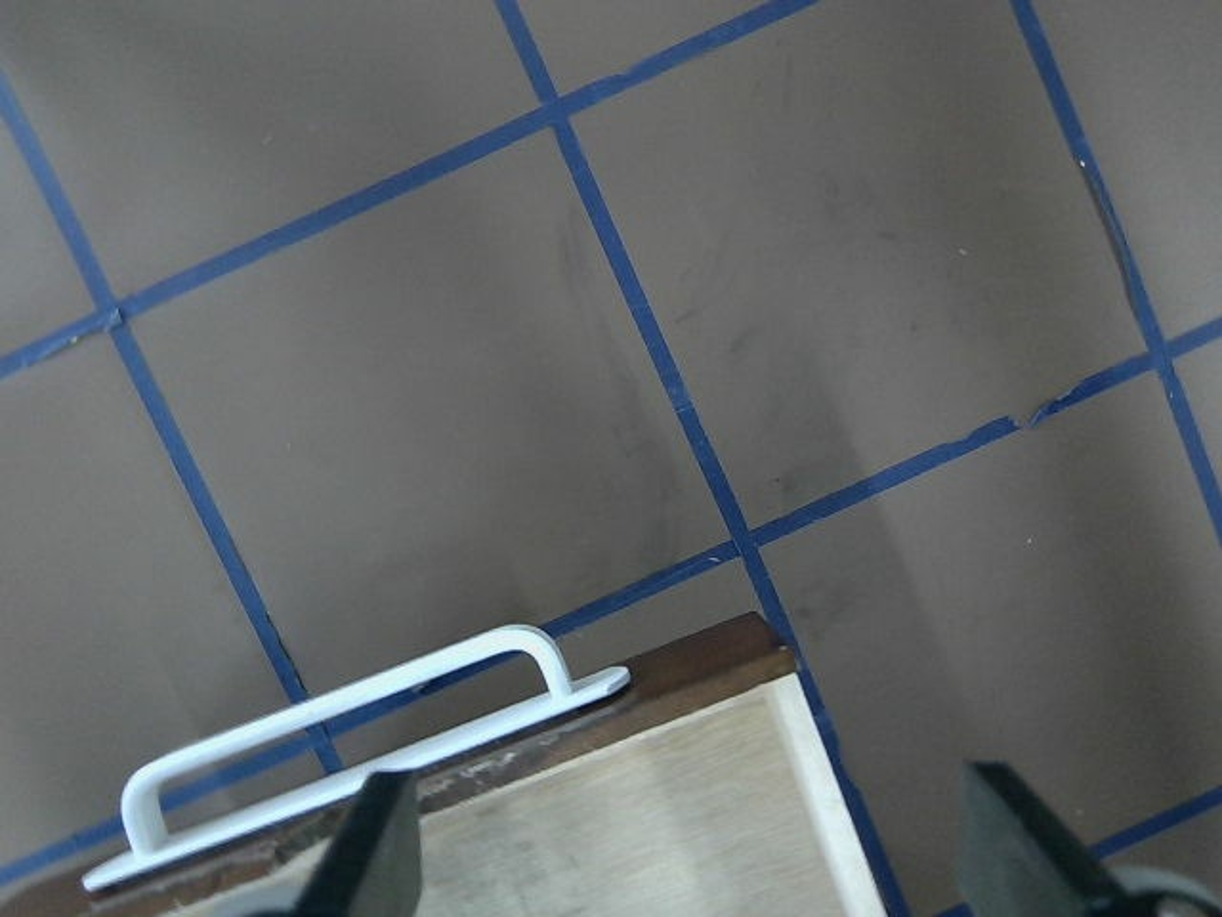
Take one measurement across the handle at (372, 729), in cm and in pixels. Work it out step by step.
Real size ≈ 16.1 cm
Edge pixels: (125, 824), (562, 658)
Size in the image = √((562 − 125)² + (824 − 658)²) = 467 px
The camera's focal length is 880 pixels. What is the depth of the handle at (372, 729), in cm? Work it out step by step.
Depth = focal length × real size ÷ size in the image = 880 × 16.1 ÷ 467 = 30.3 cm
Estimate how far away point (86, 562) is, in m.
0.449
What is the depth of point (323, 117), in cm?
43.6
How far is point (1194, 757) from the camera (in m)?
0.479
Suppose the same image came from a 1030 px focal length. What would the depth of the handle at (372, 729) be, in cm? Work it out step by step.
Depth = focal length × real size ÷ size in the image = 1030 × 16.1 ÷ 467 = 35.5 cm
